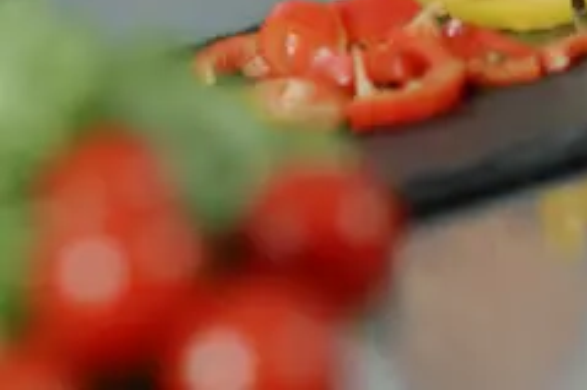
[request] Would a 6 centimeters slot accommodate the red tomato at pixel column 111, row 288 widthwise? (yes/no)
[reply] Yes
[request] What's the length of the vector from the red pepper slice at pixel column 408, row 91 to the red tomato at pixel column 111, row 288? Give it in centimetres. Just the number.
[reply] 37.5
[request] Of the red tomato at pixel column 111, row 288 and the red pepper slice at pixel column 408, row 91, which has the smaller depth?
[reply] red tomato
